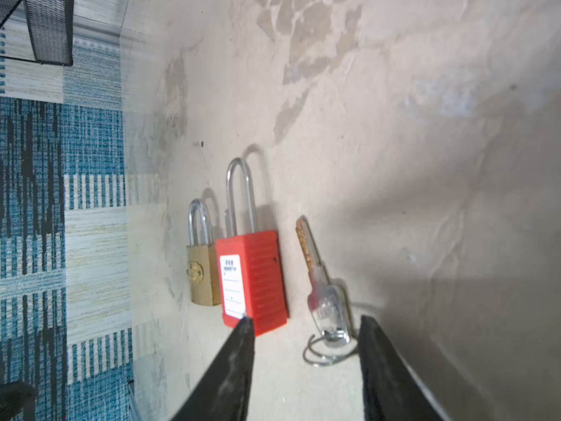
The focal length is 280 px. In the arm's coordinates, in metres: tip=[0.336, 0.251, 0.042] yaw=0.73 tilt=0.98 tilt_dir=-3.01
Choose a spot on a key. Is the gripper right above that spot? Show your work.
Key: pixel (313, 260)
Going straight down, the gripper lands at: (349, 316)
Gap right in the image ≈ -0.021 m
Gap up in the image ≈ 0.017 m
Image right, in the arm's axes = (cos(yaw), sin(yaw)) = (cos(0.73), sin(0.73)) = (0.745, 0.667)
Image up, in the arm's axes = (-sin(yaw), cos(yaw)) = (-0.667, 0.745)
Move = gap right · image right + gap up · image up = -0.021 · (0.745, 0.667) + 0.017 · (-0.667, 0.745) = (-0.027, -0.001) m
Goal = tip + move = (0.336, 0.251) + (-0.027, -0.001) = (0.309, 0.250) m
Distance to move = √((-0.027)² + (-0.001)²) = 0.027 m
Lined up (within 0.02 m)? 0.027 ≥ 0.02, so no
